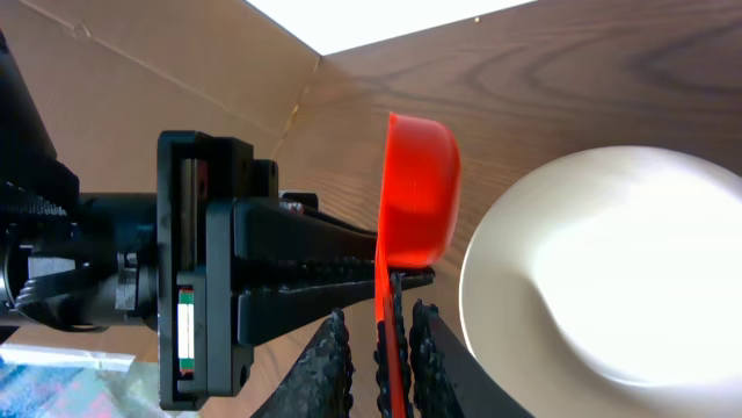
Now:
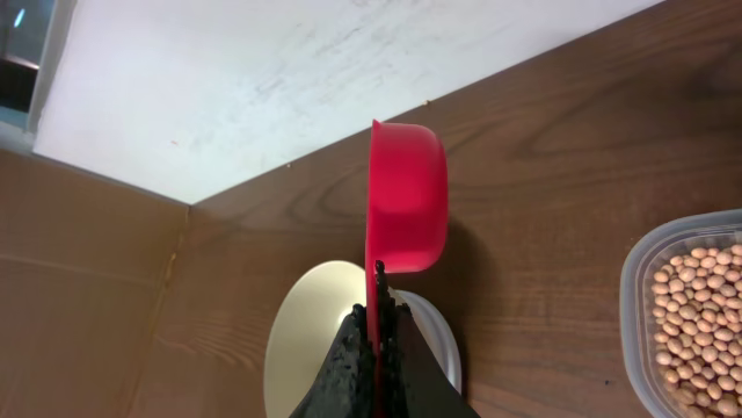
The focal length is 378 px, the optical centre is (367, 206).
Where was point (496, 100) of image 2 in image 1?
out of view
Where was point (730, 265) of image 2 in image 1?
out of view
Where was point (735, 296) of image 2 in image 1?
out of view
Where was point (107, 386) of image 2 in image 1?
hidden
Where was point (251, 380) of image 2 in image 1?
hidden
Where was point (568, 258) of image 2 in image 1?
out of view
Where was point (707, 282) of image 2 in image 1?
out of view
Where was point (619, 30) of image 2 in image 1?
out of view
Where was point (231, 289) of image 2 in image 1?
[367, 157]
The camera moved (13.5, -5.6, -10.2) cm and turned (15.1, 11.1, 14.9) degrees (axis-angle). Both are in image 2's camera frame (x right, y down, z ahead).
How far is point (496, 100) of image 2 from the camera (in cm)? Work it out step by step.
In image 1: out of view, so can't triangulate
Estimated depth ≈ 39.9 cm
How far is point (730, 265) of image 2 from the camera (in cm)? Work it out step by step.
In image 1: out of view, so can't triangulate
Estimated depth ≈ 19.1 cm
